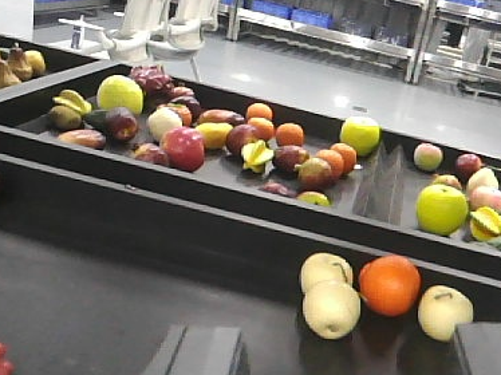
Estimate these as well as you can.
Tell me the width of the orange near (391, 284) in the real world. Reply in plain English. About 94 millimeters.
